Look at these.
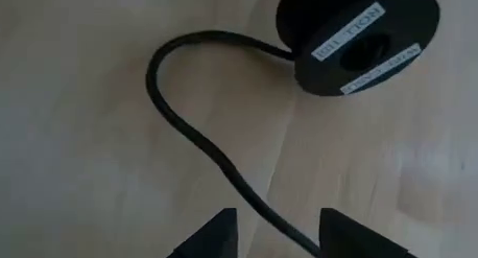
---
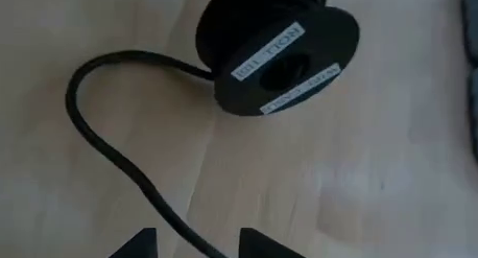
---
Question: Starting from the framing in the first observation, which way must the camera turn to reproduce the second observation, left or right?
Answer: right

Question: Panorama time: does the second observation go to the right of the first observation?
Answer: yes

